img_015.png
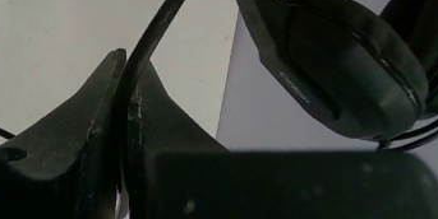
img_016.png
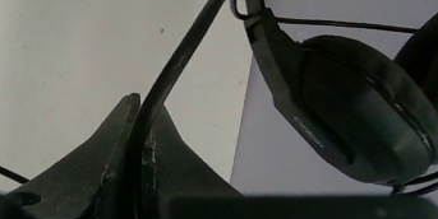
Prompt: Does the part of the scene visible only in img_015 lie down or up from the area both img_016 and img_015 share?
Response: Down

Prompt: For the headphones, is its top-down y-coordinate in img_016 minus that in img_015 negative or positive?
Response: Positive

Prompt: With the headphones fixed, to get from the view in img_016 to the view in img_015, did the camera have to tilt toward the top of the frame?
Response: No

